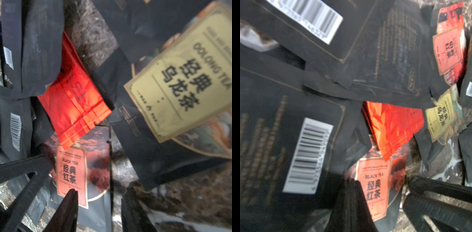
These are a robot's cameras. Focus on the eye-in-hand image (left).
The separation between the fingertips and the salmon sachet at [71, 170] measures 0.040 metres.
